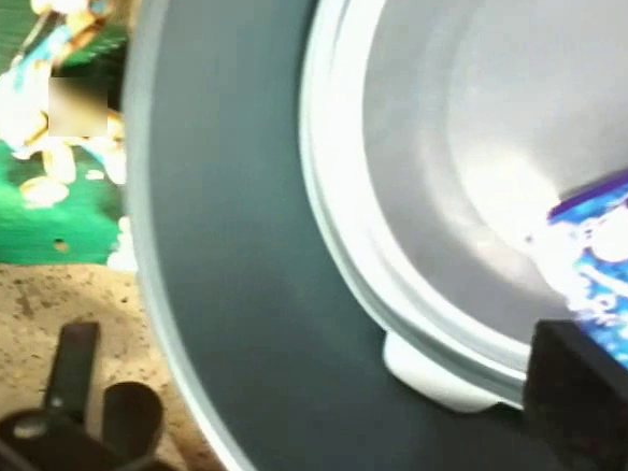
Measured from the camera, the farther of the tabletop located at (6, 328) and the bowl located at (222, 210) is the tabletop.
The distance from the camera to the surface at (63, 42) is 0.27 meters.
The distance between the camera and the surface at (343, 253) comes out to 0.28 meters.
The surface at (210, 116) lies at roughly 0.23 meters from the camera.
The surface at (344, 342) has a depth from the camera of 0.28 meters.
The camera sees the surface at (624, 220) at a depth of 0.27 meters.
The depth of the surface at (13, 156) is 0.30 meters.
